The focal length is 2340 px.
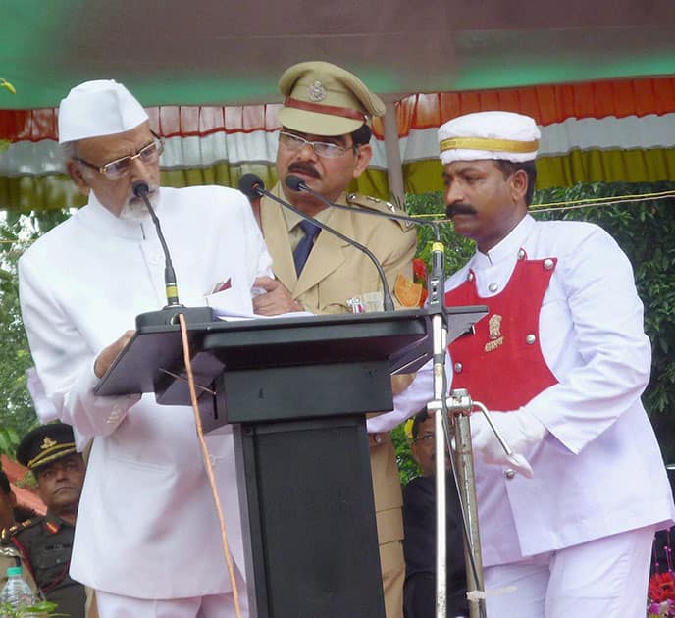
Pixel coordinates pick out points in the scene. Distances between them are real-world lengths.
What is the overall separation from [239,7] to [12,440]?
213 cm

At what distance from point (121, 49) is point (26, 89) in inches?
24.7

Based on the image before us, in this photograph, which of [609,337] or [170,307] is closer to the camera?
[170,307]

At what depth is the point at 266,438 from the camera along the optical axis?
434 cm

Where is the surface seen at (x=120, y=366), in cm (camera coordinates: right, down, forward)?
(-42, 11, 449)

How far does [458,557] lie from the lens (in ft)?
30.0

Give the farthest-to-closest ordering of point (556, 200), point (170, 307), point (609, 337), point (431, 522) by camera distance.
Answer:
point (556, 200) → point (431, 522) → point (609, 337) → point (170, 307)

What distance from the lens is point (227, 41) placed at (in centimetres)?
1010

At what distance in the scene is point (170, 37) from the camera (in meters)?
9.99

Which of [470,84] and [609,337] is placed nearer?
[609,337]

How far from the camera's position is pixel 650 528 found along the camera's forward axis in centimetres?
620

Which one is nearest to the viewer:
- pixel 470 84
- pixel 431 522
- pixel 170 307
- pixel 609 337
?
pixel 170 307

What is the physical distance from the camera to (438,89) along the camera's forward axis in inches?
437

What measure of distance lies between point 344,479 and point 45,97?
21.4 feet

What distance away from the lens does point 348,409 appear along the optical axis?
172 inches

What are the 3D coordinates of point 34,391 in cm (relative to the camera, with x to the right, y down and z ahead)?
(-76, 21, 585)

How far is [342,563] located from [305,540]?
0.08 meters

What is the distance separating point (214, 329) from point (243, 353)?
6.2 inches

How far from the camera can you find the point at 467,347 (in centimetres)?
678

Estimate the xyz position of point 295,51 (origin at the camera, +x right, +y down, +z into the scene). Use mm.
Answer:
(-185, -1144, 10387)

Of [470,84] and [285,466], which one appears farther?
[470,84]

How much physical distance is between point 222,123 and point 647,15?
207 cm

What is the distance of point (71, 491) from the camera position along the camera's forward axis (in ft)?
38.3
